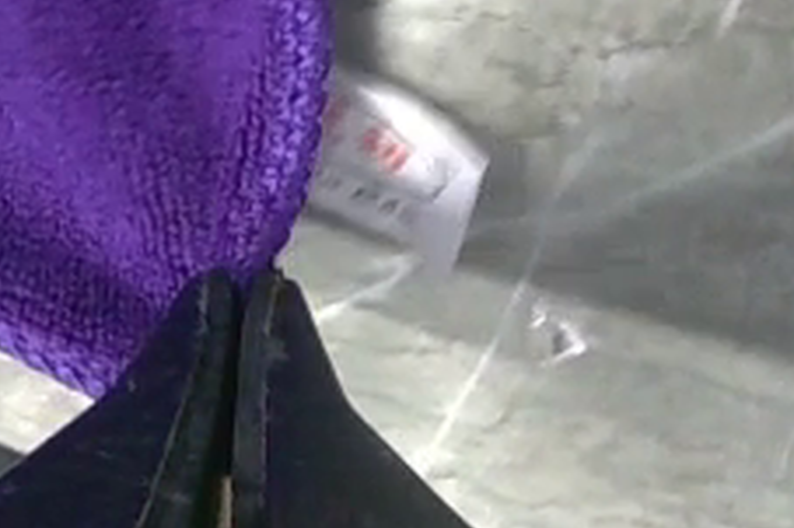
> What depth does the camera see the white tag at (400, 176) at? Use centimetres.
15.1 centimetres.
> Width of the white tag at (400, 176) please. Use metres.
0.018 metres.
